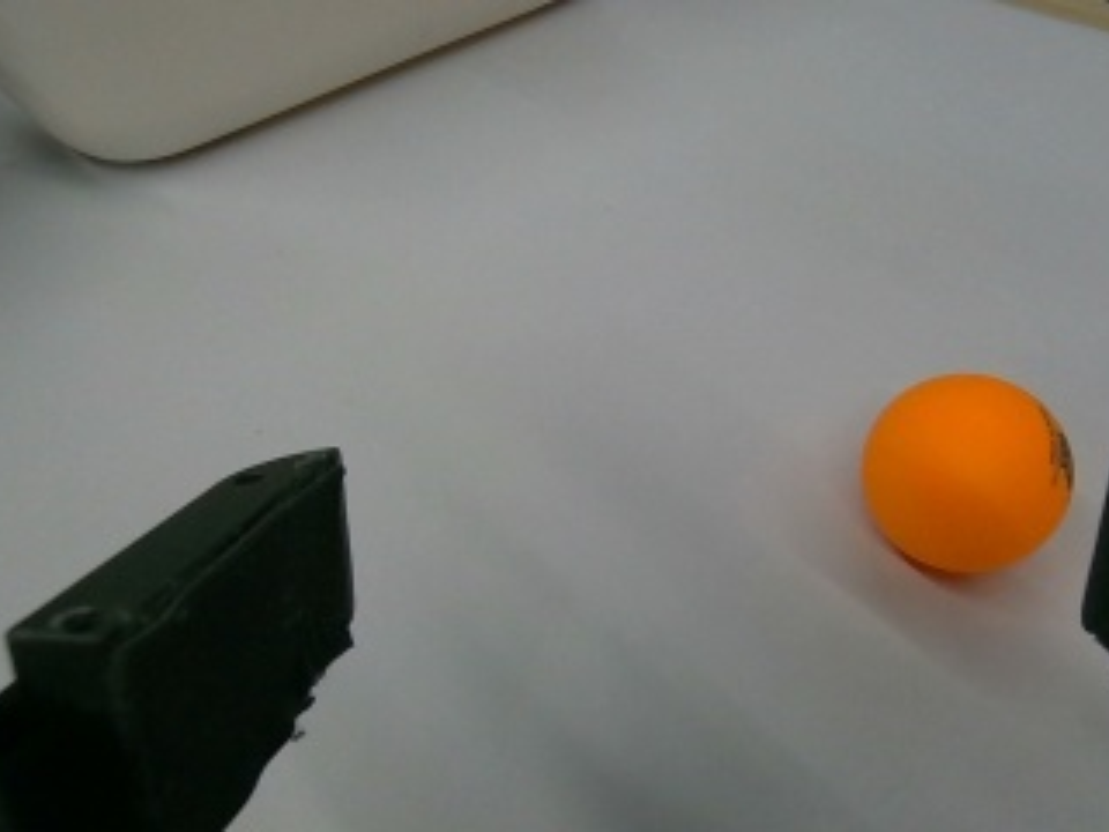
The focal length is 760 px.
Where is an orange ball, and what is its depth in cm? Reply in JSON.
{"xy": [965, 473], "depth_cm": 14.0}
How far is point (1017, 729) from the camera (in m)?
0.139
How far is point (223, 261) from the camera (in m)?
0.235
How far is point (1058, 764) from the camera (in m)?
0.135
